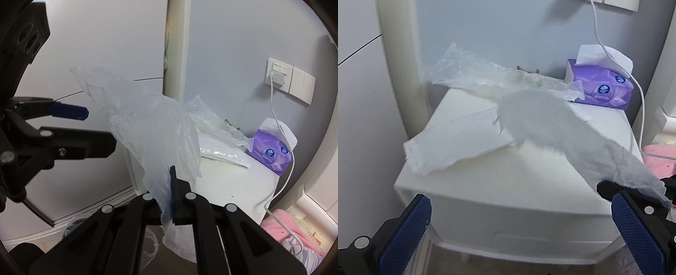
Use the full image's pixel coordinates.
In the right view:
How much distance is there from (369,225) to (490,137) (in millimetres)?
368

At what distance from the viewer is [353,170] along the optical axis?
0.363m

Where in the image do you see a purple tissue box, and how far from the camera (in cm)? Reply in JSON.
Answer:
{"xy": [603, 82], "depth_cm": 40.1}

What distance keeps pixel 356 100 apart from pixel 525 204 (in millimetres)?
362

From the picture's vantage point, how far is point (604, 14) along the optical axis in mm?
401

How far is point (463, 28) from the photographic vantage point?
46.2 cm

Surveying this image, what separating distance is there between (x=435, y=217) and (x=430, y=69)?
0.304 meters

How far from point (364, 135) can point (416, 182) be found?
21.0 centimetres

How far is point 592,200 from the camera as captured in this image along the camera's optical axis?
0.910 feet

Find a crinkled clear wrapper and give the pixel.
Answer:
(480, 74)

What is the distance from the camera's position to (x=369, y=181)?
1.374 ft

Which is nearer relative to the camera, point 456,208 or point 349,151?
point 456,208

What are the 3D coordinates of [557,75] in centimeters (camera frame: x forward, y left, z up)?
(51.8, -12.3, 15.1)

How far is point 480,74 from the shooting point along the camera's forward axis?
1.523ft

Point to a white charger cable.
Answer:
[595, 22]

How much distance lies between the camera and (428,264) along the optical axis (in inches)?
24.04

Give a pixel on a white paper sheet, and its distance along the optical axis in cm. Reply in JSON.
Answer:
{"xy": [458, 143], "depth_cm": 29.9}

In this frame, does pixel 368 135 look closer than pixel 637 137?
Yes

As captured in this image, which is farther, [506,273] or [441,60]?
[506,273]

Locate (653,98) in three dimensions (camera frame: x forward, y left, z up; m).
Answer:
(0.438, -0.345, 0.091)

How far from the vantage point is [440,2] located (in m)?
0.421
